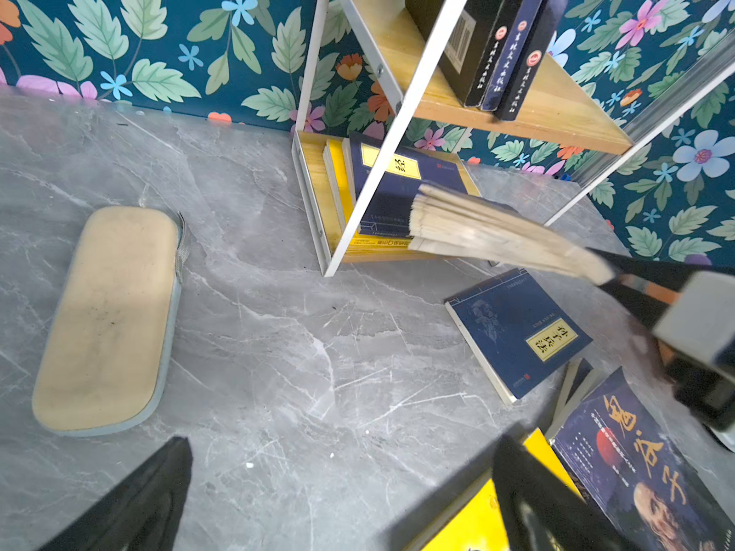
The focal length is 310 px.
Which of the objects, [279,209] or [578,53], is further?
[578,53]

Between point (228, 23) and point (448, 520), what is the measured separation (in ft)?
1.784

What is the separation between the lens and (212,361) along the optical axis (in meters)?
0.267

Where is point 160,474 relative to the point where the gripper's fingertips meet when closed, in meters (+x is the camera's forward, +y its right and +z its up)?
(-0.020, -0.044, 0.005)

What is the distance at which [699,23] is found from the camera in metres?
0.580

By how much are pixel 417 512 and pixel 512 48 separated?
340mm

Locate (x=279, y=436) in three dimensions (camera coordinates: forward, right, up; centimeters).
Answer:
(25.9, -7.7, -13.0)

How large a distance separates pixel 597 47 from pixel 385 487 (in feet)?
2.341

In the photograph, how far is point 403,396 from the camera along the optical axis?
0.323 meters

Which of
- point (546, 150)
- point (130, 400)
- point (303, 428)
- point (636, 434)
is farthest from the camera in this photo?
point (546, 150)

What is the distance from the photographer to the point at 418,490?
284 millimetres

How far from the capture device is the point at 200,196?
348mm

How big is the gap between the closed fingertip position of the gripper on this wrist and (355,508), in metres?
0.210

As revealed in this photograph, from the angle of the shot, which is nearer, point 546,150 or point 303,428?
point 303,428

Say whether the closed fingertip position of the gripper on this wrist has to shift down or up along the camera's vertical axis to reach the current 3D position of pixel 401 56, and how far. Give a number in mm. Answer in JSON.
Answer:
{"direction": "up", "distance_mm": 201}

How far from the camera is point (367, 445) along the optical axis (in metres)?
0.285

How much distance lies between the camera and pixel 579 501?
0.070 metres

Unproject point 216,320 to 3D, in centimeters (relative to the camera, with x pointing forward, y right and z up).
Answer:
(28.6, -14.7, -4.1)

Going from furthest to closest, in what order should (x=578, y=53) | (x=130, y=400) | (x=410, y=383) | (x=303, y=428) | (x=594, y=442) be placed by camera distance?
(x=578, y=53), (x=594, y=442), (x=410, y=383), (x=303, y=428), (x=130, y=400)

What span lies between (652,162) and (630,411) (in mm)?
596

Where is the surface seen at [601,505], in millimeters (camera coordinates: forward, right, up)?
(330, 236, -219)

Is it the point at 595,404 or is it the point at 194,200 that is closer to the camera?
the point at 194,200

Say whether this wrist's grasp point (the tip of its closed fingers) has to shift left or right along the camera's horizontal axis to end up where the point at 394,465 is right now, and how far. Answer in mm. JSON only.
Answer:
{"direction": "right", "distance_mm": 32}

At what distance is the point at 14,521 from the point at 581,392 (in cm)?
52.7

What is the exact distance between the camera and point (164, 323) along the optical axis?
0.771 ft

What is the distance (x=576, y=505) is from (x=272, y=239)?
0.340 m

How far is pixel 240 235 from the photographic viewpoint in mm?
343
